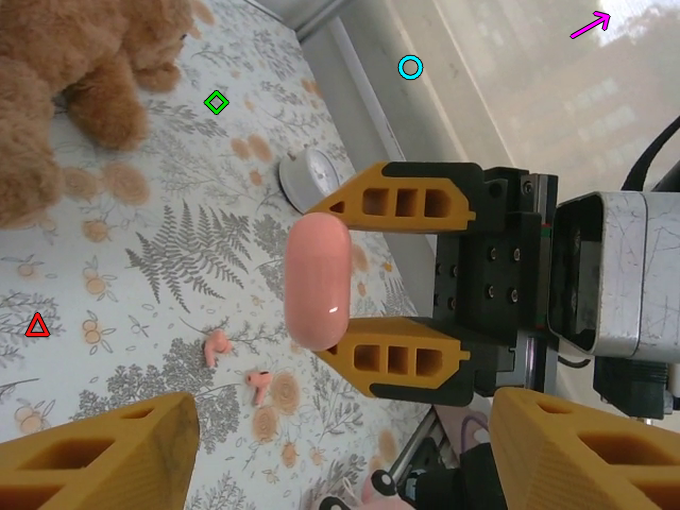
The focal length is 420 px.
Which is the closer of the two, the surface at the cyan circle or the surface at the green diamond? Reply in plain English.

The surface at the green diamond is nearer.

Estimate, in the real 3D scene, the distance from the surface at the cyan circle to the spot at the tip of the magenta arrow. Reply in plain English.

Somewhere around 32.2 centimeters.

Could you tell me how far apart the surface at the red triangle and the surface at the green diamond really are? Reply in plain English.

Around 33.2 centimeters.

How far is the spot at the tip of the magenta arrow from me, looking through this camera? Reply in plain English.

Its depth is about 65.1 centimeters.

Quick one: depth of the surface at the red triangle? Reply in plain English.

25.7 centimeters or so.

